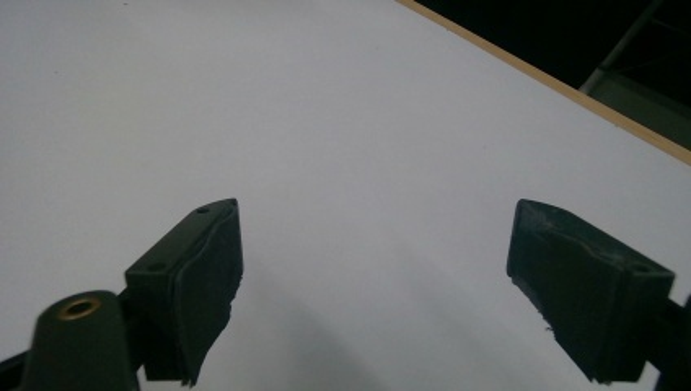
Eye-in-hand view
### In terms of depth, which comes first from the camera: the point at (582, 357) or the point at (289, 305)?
The point at (582, 357).

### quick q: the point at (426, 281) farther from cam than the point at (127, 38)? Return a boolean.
False

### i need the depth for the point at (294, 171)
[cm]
19.1 cm.

